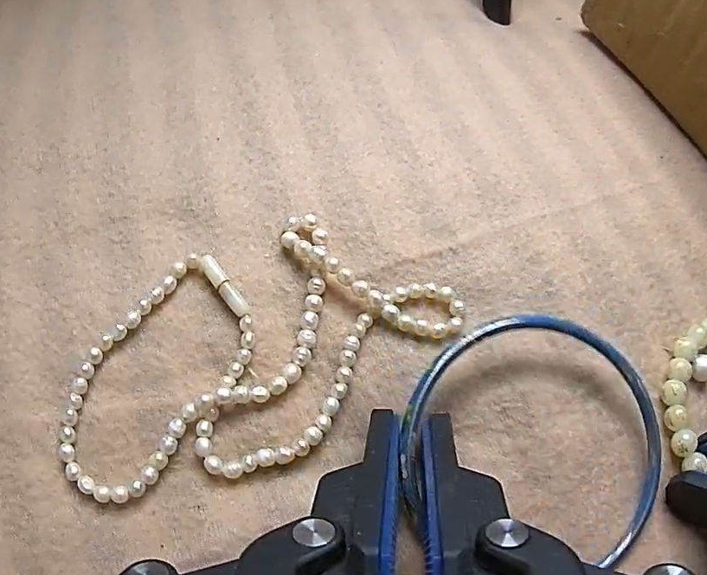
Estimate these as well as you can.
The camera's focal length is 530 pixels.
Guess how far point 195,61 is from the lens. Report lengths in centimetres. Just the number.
16.9
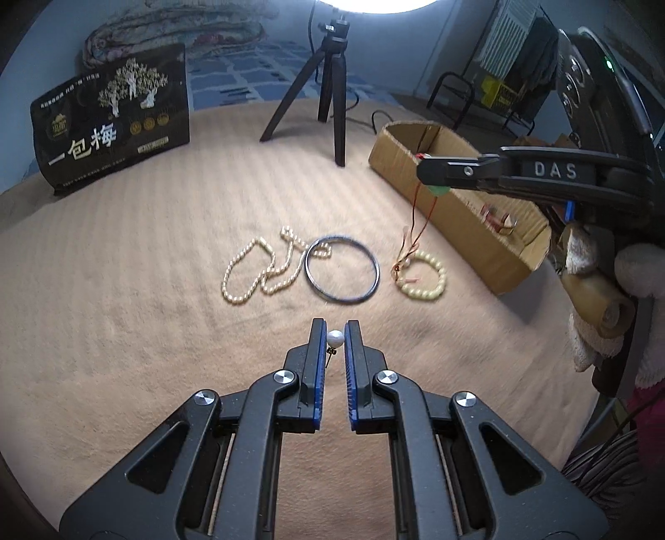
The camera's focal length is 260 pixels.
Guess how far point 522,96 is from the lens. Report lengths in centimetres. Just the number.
147.4
